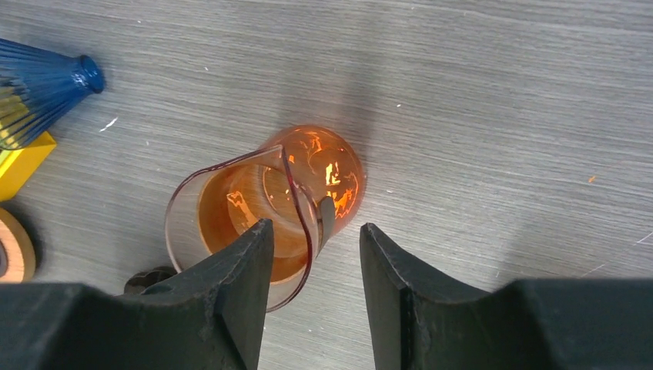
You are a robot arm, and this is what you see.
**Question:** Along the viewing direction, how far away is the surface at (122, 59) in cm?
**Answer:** 28.1

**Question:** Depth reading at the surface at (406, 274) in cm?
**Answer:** 8.5

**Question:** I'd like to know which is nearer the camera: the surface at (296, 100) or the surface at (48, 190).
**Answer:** surface at (296, 100)

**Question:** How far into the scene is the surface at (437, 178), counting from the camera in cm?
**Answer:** 24.7

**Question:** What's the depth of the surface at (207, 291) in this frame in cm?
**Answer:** 7.2

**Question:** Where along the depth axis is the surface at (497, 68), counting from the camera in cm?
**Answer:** 22.1

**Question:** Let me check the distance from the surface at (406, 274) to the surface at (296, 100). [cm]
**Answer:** 19.8

